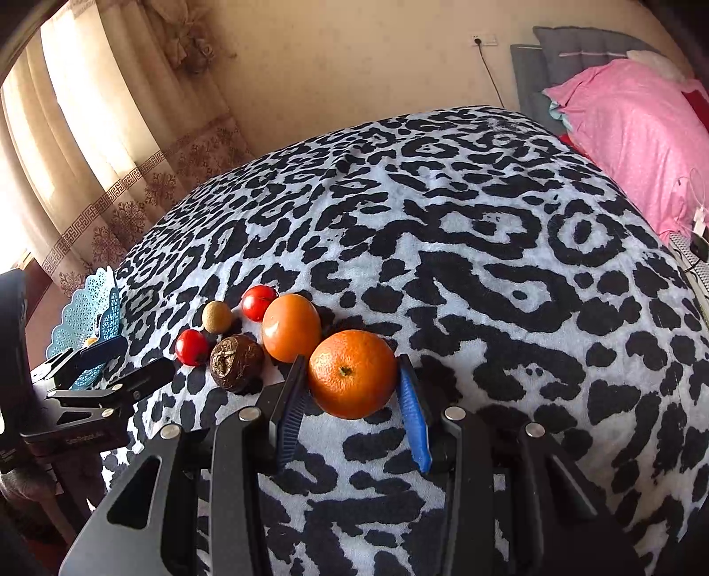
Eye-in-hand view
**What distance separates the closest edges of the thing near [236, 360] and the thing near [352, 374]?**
63 mm

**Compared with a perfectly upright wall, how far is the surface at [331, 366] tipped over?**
82°

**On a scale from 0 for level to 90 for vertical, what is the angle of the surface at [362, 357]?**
22°

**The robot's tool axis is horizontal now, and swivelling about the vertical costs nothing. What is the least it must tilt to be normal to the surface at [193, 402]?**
90°

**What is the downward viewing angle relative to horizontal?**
47°

